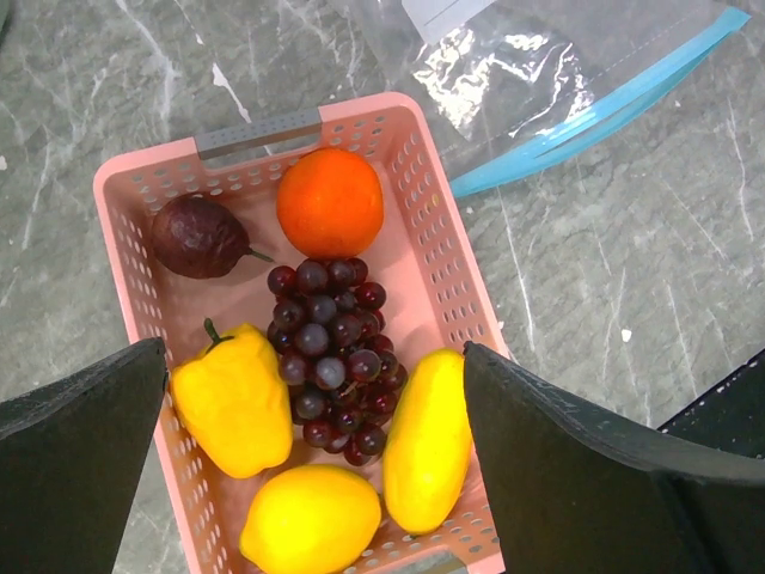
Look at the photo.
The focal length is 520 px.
Query: What is the lateral distance, with direction, from the gripper tips to the yellow pepper seen at (231, 391), in millimetres?
Result: left: 55
Query: What is the lateral distance, with direction, from the gripper tips to the bag seen at (530, 74), in millimetres?
Result: right: 149
Query: What is the lateral distance, with direction, from the gripper tips to the pink basket seen at (374, 126), in millimetres?
Result: right: 32
Query: What is the lateral distance, with direction, from the gripper tips to the dark reddish fruit seen at (283, 274), in millimetres?
Result: left: 27
Query: Determine the axial distance between the fingertips and the bag seen at (530, 74). Give it in millimetres. Just the number.
Result: 284
